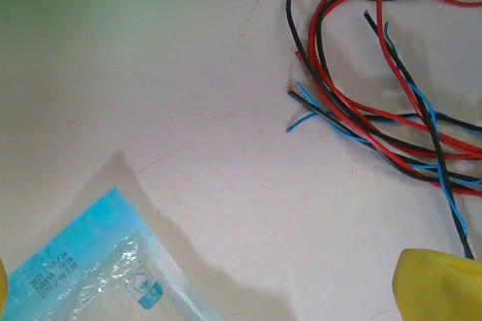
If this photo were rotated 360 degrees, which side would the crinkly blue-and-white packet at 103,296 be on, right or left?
Left

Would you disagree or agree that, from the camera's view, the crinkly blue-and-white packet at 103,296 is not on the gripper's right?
Agree

